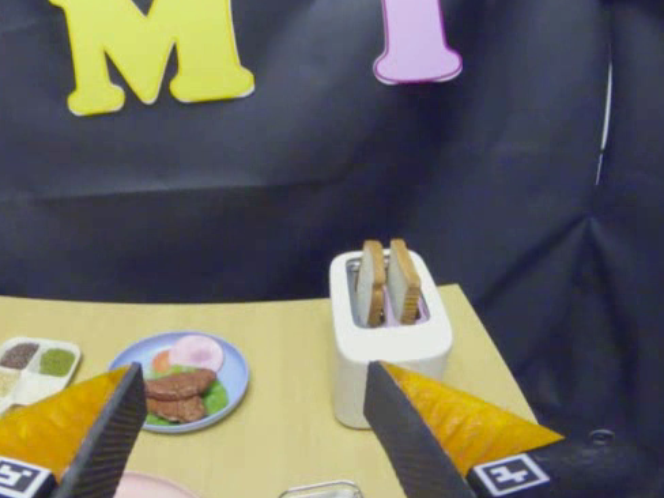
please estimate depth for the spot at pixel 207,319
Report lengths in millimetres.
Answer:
710 millimeters.
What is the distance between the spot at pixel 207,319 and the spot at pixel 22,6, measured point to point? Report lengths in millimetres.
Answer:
723 millimeters.
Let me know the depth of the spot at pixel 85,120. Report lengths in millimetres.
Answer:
635 millimeters.
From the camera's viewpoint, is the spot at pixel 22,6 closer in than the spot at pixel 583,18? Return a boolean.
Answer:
True
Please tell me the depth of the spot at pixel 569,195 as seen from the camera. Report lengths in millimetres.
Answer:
801 millimeters.
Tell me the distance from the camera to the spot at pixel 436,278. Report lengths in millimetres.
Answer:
890 millimeters.
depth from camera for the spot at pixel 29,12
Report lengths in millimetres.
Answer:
513 millimeters.
